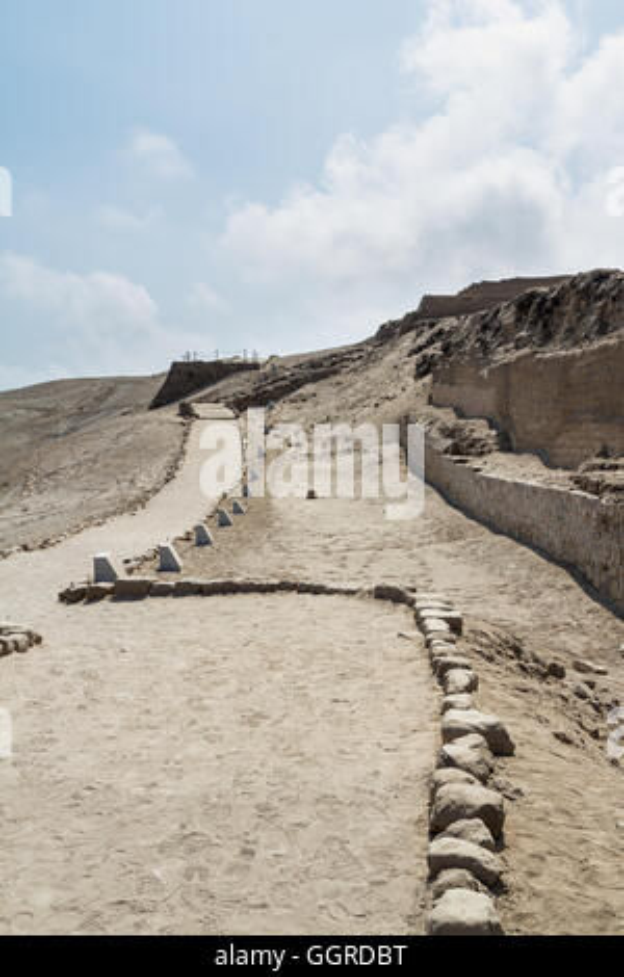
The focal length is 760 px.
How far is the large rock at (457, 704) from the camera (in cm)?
533.6
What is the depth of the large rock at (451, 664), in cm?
621.5
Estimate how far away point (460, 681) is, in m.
5.805
